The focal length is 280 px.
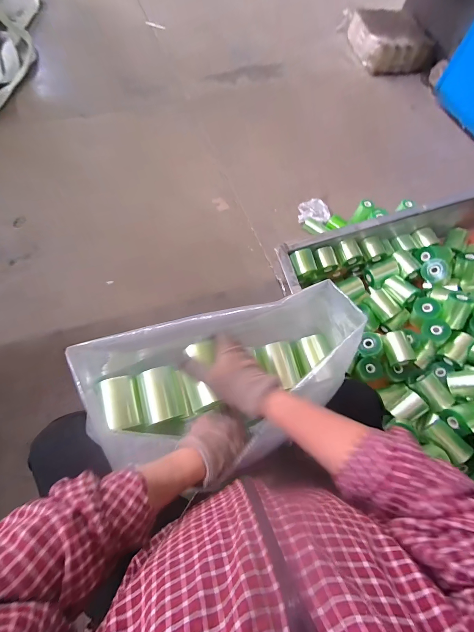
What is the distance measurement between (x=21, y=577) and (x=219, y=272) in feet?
2.868

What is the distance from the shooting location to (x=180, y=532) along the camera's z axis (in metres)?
0.250

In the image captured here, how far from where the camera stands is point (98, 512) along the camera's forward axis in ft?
0.812

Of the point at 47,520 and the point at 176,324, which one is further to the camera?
the point at 176,324

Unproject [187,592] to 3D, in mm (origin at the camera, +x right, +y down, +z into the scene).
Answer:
(-33, 186, 190)

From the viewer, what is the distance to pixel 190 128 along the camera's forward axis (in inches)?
52.16

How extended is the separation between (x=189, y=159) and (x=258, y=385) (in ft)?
3.871

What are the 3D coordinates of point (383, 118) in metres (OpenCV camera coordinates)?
(0.704, -0.947, 1.356)

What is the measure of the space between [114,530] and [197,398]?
16.1cm

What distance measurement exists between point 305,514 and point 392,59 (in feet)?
6.829

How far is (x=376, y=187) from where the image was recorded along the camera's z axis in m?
1.205

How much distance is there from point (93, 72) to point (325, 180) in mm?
1543

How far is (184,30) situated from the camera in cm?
172.5

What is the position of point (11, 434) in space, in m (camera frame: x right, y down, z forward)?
(-0.600, 0.316, 0.752)

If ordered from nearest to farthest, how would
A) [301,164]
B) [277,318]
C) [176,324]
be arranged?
[176,324], [277,318], [301,164]

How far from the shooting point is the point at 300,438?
31.7 centimetres

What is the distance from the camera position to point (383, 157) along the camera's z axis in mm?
1273

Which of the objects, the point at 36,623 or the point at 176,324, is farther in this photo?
the point at 176,324

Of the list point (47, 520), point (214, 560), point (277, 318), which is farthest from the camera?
point (277, 318)

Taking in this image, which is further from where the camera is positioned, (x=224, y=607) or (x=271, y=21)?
(x=271, y=21)

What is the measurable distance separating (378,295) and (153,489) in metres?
0.799

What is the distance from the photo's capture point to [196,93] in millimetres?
1357

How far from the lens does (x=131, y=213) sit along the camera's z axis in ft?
3.563
